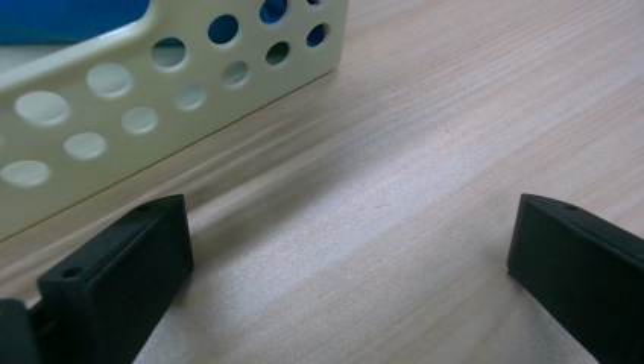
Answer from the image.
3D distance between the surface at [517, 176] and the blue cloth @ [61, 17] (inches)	7
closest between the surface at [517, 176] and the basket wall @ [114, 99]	basket wall @ [114, 99]
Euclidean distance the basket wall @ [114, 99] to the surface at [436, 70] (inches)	4
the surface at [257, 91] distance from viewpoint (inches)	4
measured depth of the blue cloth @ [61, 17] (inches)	5
